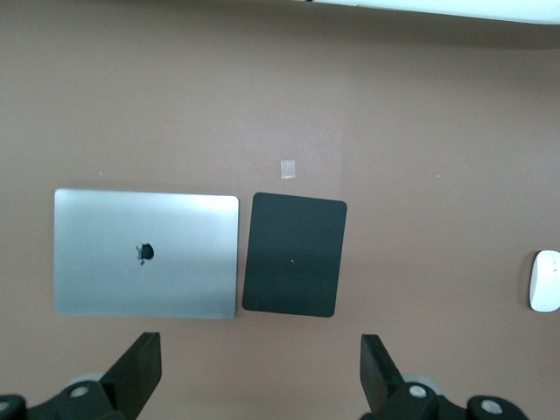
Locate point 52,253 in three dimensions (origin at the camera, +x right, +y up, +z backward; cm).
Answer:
(-38.8, -6.7, -56.7)

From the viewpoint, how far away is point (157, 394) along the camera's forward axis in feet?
1.94

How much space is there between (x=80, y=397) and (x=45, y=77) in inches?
24.37

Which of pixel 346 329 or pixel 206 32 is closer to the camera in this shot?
pixel 206 32

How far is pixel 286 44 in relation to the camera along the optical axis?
56.4cm

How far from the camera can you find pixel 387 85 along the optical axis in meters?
0.58

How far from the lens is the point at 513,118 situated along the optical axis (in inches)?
23.25

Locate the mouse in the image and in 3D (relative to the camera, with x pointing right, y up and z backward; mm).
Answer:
[544,281], at (465, -120, -597)

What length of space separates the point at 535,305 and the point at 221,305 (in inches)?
22.05

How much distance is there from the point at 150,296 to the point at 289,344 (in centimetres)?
25.4

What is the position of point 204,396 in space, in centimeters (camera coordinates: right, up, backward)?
(-13.9, -32.4, -59.6)

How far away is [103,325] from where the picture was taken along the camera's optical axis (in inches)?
22.79

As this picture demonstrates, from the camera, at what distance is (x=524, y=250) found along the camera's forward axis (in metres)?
0.61

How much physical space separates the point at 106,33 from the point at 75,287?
0.42 meters

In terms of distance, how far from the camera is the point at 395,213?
592 millimetres

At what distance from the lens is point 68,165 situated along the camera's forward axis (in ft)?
1.83
